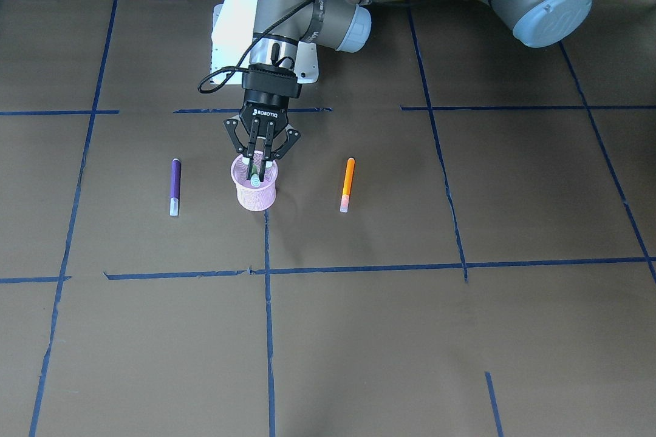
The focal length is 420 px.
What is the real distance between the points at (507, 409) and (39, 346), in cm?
84.9
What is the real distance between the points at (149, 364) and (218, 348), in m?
0.126
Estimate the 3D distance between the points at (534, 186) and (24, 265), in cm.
108.7
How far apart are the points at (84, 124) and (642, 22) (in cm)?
152.5
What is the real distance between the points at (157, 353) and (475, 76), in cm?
98.7
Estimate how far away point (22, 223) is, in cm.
85.0
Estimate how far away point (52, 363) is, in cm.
75.1
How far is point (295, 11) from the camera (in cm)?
64.2
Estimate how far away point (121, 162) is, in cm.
92.0
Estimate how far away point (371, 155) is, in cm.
96.1
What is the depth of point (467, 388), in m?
0.755
